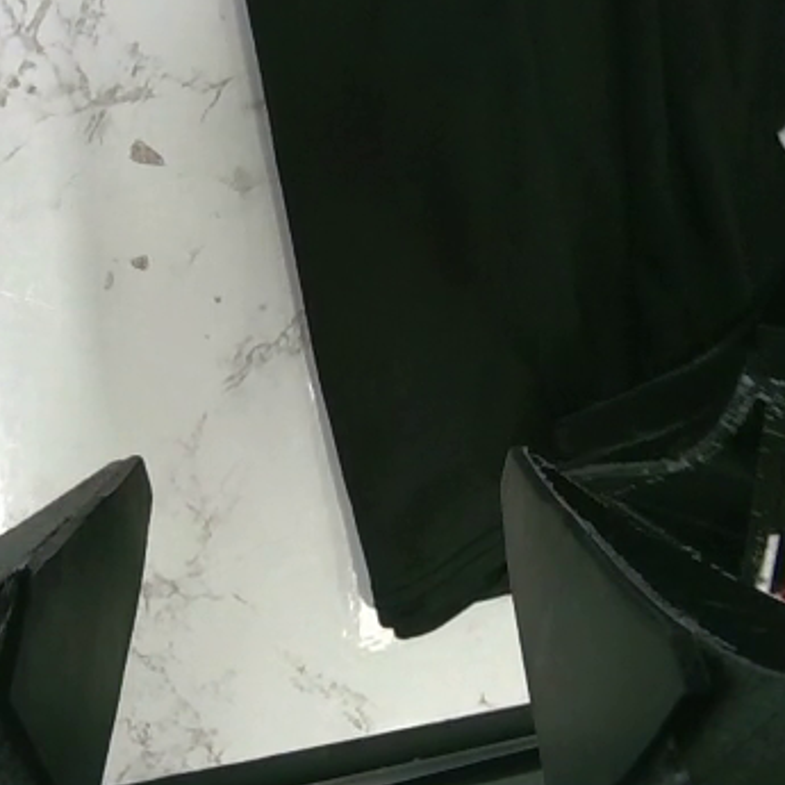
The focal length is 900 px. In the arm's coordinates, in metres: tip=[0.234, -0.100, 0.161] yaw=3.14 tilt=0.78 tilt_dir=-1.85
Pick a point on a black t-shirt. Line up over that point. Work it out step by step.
Black t-shirt: pixel (542, 35)
Where the gripper would land: (208, 365)
Gap right in the picture ≈ 0.115 m
Gap up in the picture ≈ 0.109 m
Picture right, in the arm's axes = (cos(yaw), sin(yaw)) = (cos(3.14), sin(3.14)) = (-1.000, 0.002)
Picture up, in the arm's axes = (-sin(yaw), cos(yaw)) = (-0.002, -1.000)
Move = gap right × picture right + gap up × picture up = 0.115 × (-1.000, 0.002) + 0.109 × (-0.002, -1.000) = (-0.115, -0.109) m
New position = tip + move = (0.234, -0.100) + (-0.115, -0.109) = (0.119, -0.209) m
Distance to move = √((-0.115)² + (-0.109)²) = 0.158 m
Lined up already (within 0.02 m)? 0.158 ≥ 0.02, so no
